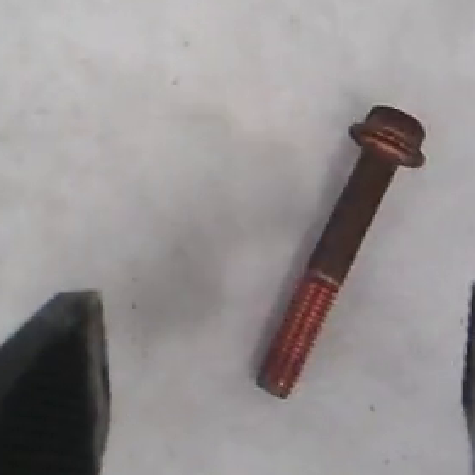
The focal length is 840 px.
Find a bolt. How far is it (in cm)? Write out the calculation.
Pixel: (352, 238)
Edge pixels: (258, 369), (404, 114)
Size in pixels = sqrt((404 - 258)^2 + (369 - 114)^2) = 294 px
Real size: about 7.6 cm
Depth = focal length * real size / size in pixels = 840 * 7.6 / 294 = 21.7 cm
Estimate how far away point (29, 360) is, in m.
0.094
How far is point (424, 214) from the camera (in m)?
0.236
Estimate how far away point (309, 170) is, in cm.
22.9
